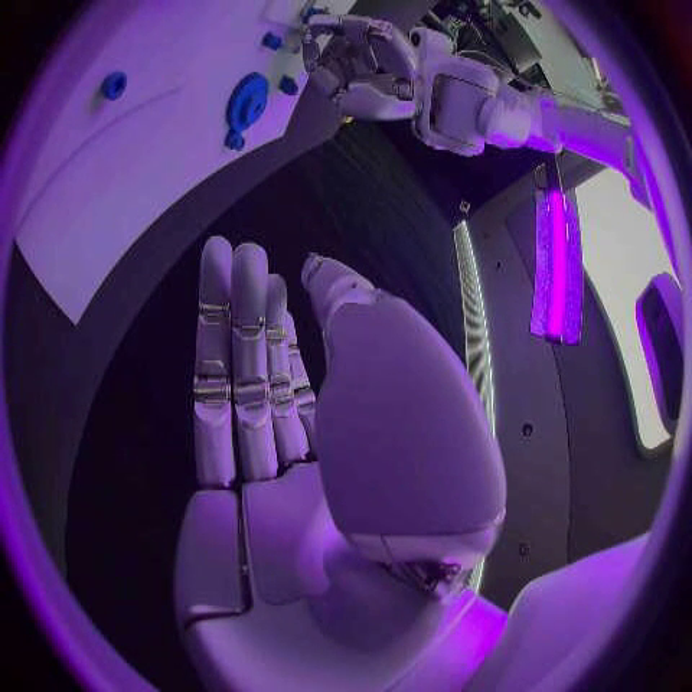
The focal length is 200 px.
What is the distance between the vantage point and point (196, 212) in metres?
0.210

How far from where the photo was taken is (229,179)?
0.788 ft

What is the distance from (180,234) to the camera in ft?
0.661

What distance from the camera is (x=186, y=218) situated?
0.194 meters

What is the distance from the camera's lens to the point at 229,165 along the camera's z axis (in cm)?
21.6

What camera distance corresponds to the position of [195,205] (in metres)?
0.198
